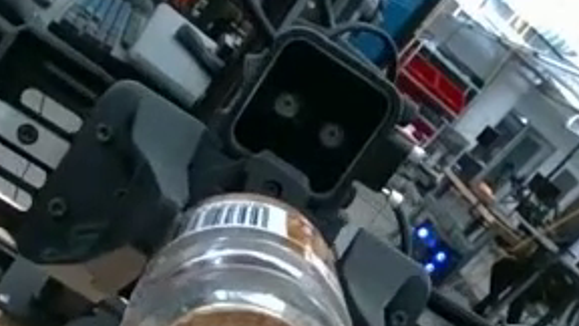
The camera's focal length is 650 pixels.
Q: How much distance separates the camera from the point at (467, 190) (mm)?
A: 5065 millimeters
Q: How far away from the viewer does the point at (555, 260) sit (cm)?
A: 482.8 centimeters
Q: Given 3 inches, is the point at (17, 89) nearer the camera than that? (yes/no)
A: no
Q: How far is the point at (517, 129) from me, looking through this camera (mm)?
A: 4953 millimeters
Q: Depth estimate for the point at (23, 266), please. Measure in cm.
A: 58.2 centimeters
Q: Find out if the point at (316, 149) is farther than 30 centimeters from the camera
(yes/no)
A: no
